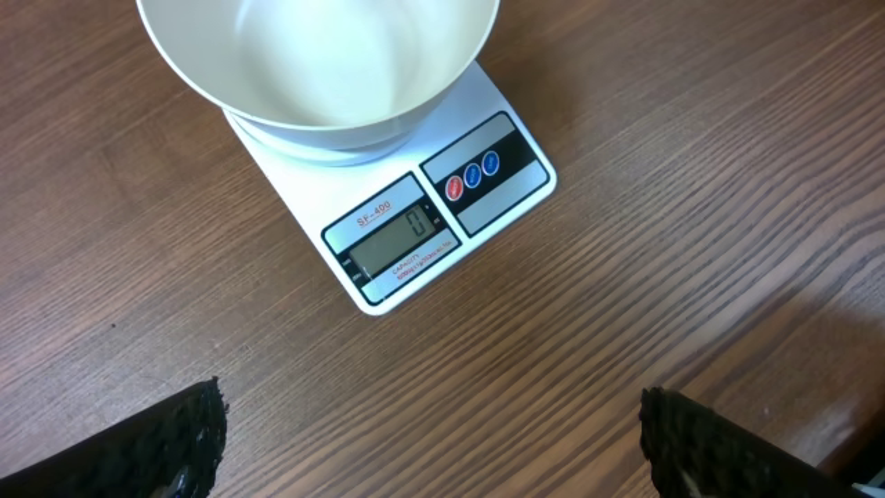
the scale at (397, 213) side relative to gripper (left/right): Left.
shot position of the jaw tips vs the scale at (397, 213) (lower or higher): Lower.
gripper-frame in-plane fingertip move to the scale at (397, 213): Left by 28 millimeters; down by 28 millimeters.
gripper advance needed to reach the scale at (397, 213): 184 millimeters.
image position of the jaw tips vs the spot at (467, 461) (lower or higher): Higher.
